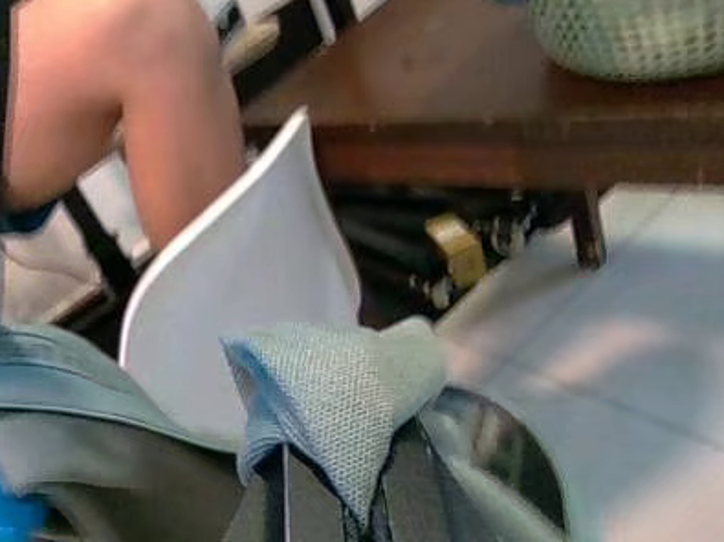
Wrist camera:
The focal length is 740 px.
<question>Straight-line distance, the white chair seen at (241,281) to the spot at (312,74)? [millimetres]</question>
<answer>389 mm</answer>
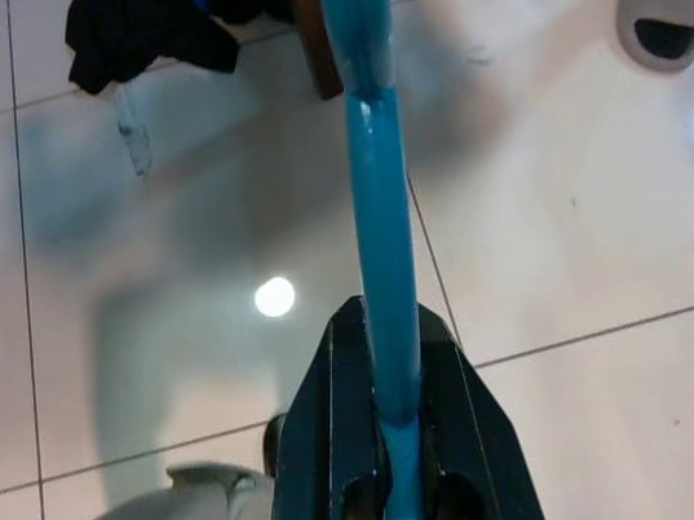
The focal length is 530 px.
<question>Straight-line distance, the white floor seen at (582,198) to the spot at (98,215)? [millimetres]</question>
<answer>725 mm</answer>
